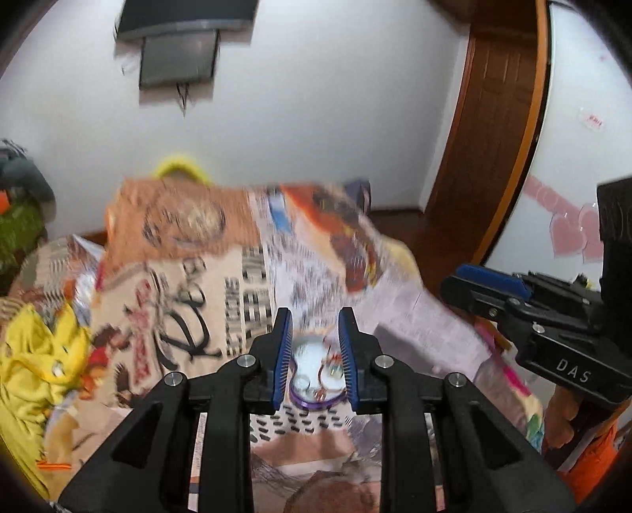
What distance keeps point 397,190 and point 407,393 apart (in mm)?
2143

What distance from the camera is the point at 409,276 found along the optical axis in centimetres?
55.8

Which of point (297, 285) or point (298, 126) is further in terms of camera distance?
point (298, 126)

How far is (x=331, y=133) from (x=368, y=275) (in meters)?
1.24

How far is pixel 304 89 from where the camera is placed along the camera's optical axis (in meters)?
1.17

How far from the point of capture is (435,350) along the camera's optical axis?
330 mm

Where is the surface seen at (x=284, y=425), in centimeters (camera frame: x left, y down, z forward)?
(3.5, 18.5, 21.3)

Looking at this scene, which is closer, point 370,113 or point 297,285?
point 297,285

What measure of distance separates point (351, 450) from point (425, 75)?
2158 millimetres

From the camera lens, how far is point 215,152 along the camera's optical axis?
46.95 inches

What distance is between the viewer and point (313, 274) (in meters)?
0.44

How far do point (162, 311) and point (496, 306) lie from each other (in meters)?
0.41

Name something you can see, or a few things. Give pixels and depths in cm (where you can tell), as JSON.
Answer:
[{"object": "newspaper-print cover", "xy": [221, 276], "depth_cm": 37.4}, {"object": "small round purple-rimmed tin", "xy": [312, 403], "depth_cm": 23.0}, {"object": "wooden door", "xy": [494, 130], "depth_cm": 131.3}, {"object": "red-and-gold bracelet", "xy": [330, 373]}]

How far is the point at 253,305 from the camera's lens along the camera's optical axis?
0.36 meters

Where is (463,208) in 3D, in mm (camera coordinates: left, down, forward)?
(-1239, -391, 1757)

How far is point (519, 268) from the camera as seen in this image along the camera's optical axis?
902 mm

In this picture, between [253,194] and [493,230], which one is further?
[493,230]

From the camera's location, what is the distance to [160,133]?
97.4 centimetres
